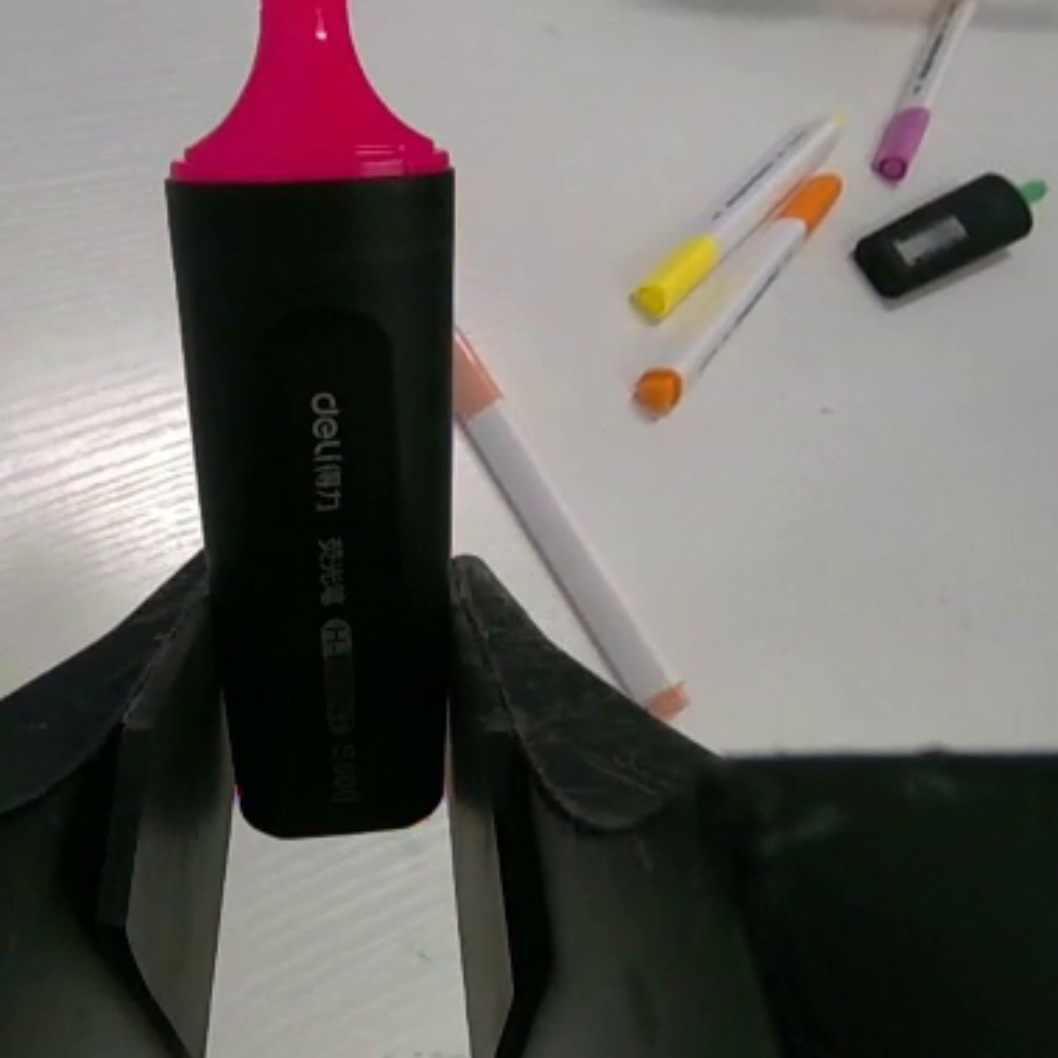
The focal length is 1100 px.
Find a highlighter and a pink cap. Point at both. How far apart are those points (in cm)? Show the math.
Highlighter: at (311, 207), depth ~ 9.7 cm
Pink cap: at (908, 129), depth ~ 39.4 cm
Gap across the image ~ 21.9 cm
Depth gap = 39.4 - 9.7 = 29.7 cm
Total distance = sqrt(gap across the image**2 + depth gap**2) = sqrt(21.9**2 + 29.7**2) = 36.9 cm
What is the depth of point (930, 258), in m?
0.364
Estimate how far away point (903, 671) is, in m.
0.310
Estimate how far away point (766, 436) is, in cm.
32.7
